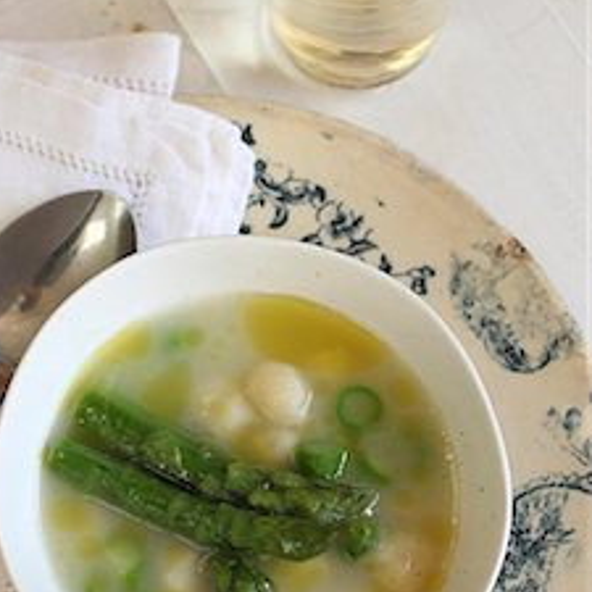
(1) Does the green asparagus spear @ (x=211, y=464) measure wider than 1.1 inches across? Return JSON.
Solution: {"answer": false}
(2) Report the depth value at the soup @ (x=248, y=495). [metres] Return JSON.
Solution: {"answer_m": 0.662}
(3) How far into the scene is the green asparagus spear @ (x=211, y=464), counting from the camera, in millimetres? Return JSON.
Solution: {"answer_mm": 668}
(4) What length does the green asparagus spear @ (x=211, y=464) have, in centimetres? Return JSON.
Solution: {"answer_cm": 8.4}
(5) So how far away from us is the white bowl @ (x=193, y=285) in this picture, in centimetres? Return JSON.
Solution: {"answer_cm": 68.4}
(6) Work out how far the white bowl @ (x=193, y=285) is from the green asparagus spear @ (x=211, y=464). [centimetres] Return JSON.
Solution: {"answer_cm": 5.4}
